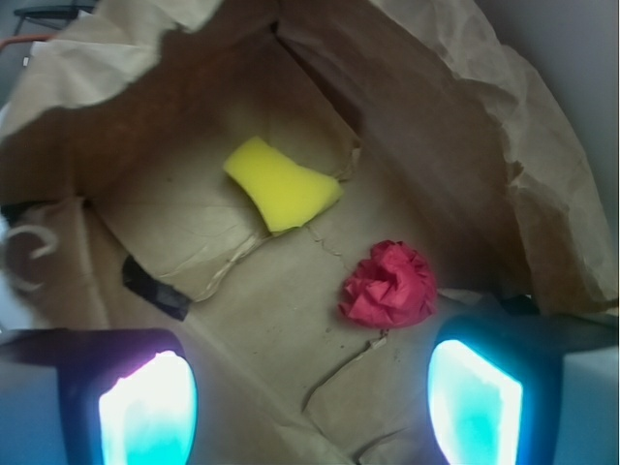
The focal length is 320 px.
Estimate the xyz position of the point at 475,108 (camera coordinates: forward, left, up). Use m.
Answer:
(0.110, -0.064, 0.046)

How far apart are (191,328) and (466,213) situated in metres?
0.192

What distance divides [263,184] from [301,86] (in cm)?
7.3

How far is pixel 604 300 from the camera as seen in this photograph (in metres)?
0.109

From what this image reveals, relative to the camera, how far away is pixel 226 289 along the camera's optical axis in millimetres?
200

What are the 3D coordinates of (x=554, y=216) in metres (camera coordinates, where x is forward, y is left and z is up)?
(0.117, -0.101, 0.008)

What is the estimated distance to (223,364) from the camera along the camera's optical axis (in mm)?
198

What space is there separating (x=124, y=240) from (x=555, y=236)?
218mm

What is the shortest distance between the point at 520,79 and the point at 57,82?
13.7 centimetres

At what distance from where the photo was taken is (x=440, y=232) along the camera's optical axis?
21.7 centimetres

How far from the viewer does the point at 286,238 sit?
0.671 ft

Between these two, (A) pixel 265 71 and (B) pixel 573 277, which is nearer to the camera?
(B) pixel 573 277

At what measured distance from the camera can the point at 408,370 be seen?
0.213 metres

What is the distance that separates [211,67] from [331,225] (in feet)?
0.401

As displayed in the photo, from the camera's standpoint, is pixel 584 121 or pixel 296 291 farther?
pixel 296 291

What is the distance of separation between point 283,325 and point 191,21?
0.168 m

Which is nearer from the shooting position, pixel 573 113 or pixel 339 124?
pixel 573 113

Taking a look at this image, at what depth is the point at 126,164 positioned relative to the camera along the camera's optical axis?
19.0 cm

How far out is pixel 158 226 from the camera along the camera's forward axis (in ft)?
0.625

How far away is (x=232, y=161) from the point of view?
17.3 cm

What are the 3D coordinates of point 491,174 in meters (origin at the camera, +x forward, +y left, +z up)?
(0.173, -0.109, 0.035)
